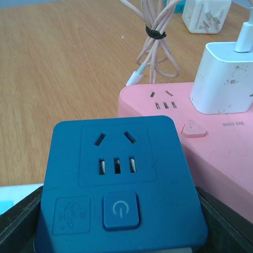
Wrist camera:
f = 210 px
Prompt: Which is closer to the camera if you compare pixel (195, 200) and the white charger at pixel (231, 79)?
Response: pixel (195, 200)

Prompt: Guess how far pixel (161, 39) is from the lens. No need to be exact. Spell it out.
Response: one hundred fifty-one millimetres

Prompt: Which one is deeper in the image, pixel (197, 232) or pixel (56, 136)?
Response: pixel (56, 136)

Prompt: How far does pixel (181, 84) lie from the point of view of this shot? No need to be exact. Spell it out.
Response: one hundred seventy-three millimetres

